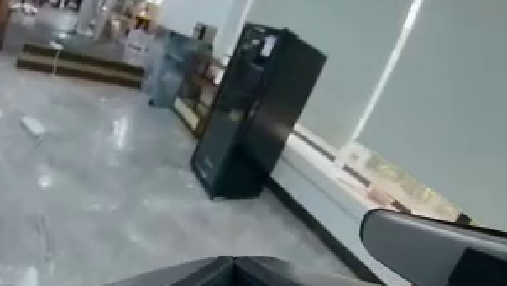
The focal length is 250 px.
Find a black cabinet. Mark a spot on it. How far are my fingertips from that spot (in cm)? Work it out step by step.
Where the fingertips would meet: pixel (244, 250), depth ~ 11.0 cm
Black cabinet: pixel (254, 108), depth ~ 134.3 cm
Forward = object depth - fingertip depth = 134.3 - 11.0 = 123.3 cm
Right of the fingertips ~ 13.8 cm
Down from the fingertips ~ -18.7 cm
Straight-line distance = sqrt(forward**2 + right**2 + down**2) = sqrt(123.3**2 + 13.8**2 + (-18.7)**2) = 125.5 cm
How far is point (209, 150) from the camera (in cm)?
160.9
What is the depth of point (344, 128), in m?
1.678
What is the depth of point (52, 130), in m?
1.499
